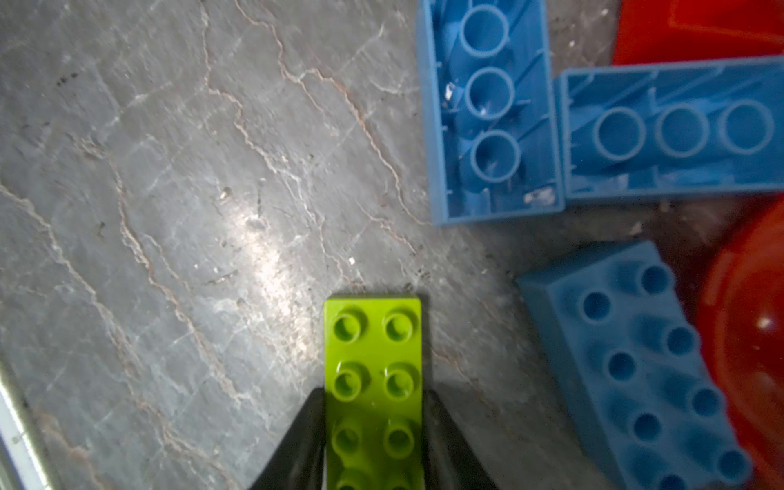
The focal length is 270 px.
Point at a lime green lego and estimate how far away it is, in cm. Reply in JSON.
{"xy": [371, 329], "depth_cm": 8.7}
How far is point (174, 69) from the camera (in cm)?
10.1
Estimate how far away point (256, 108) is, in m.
0.100
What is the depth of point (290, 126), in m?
0.099
